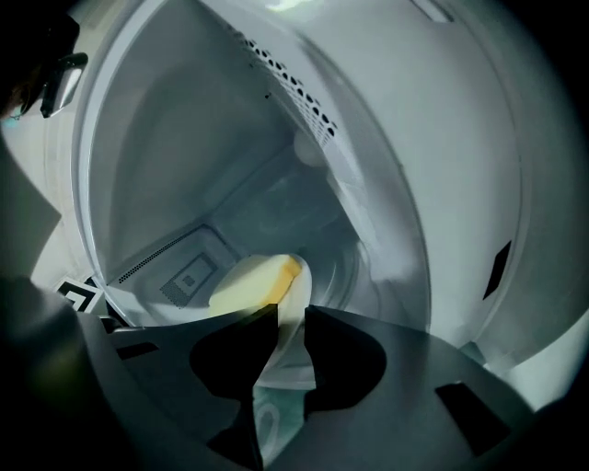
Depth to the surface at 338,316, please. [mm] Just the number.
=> 75
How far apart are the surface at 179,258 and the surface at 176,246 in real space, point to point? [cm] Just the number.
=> 2.9
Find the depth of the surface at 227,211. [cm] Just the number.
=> 33.6
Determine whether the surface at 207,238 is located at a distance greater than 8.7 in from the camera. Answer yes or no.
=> yes
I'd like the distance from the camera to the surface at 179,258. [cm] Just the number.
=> 26.0
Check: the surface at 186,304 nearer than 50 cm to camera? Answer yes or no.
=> yes
